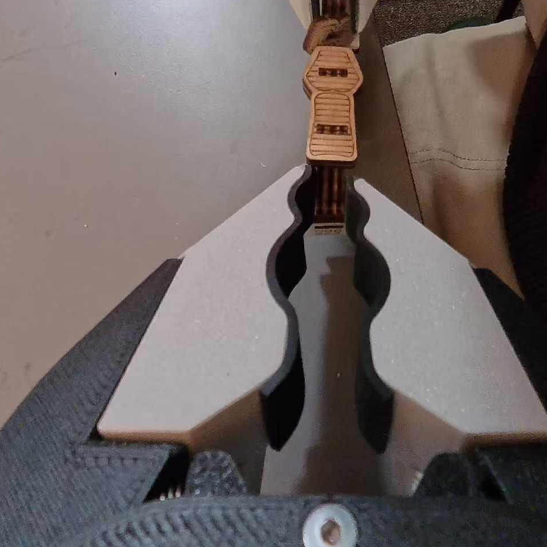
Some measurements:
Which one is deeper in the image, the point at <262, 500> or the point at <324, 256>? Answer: The point at <324, 256>.
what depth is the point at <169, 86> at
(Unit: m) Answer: 0.189 m, roughly.
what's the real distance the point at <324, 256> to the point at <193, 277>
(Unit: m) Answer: roughly 0.079 m
